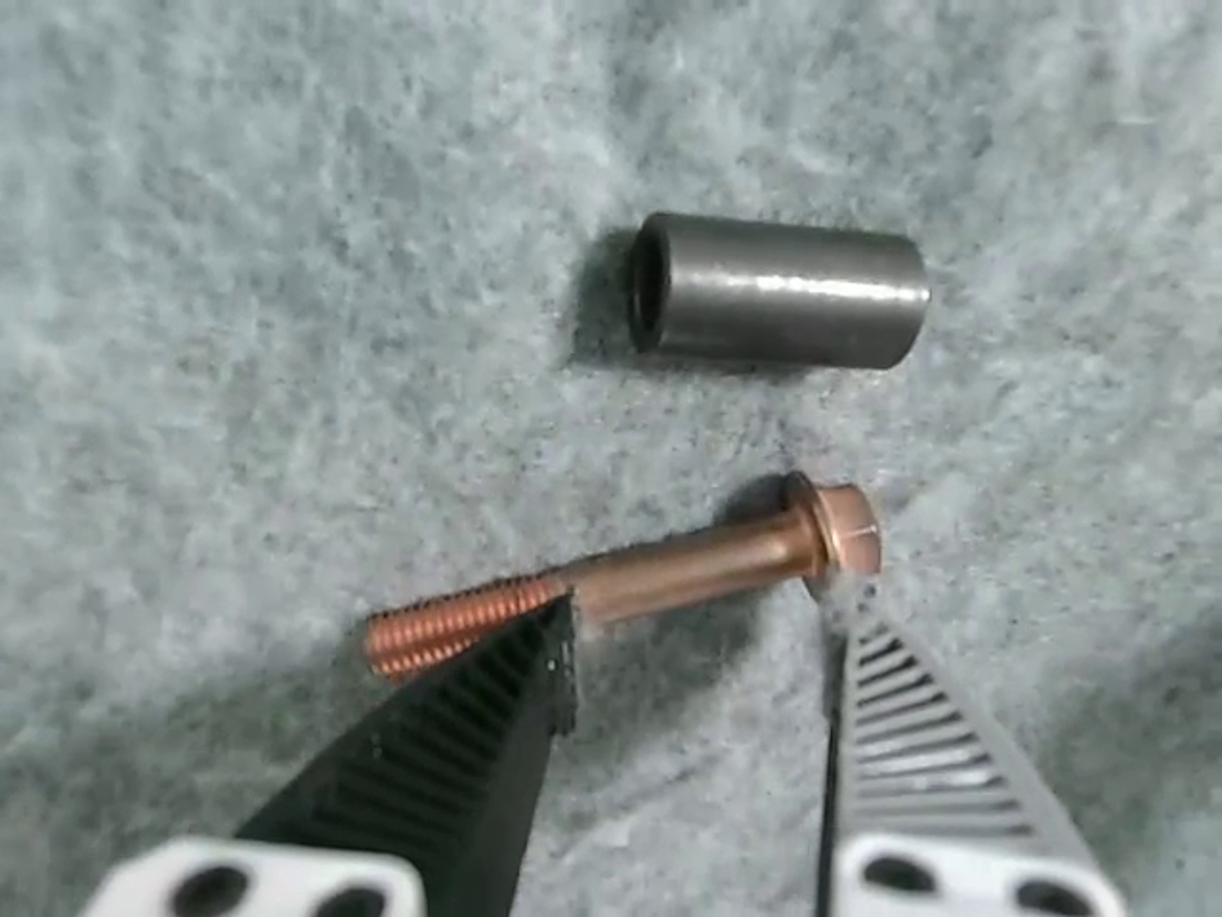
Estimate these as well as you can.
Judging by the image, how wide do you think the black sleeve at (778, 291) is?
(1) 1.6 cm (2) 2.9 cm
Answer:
1
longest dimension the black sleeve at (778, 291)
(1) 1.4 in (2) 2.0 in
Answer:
1
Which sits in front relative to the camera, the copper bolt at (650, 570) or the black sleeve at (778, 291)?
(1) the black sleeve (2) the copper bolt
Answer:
1
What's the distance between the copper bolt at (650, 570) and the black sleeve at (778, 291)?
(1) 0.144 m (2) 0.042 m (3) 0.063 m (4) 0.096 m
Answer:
2
